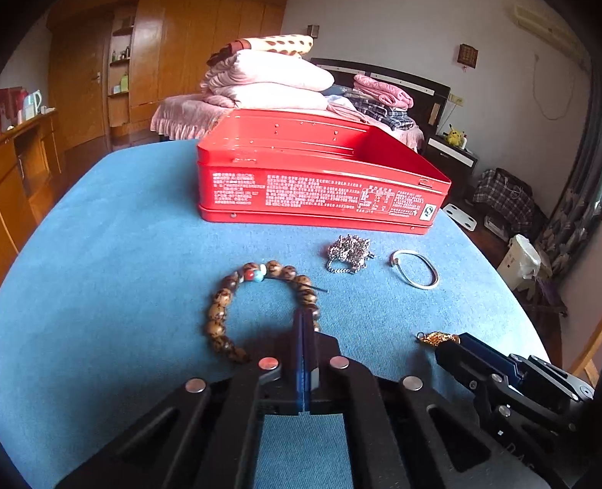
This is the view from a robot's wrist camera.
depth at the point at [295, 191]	7.5 in
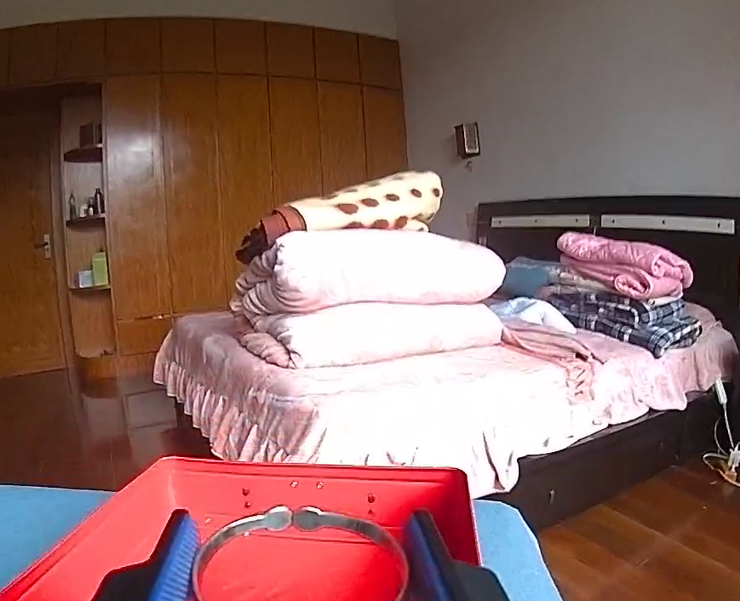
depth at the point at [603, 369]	53.2 in
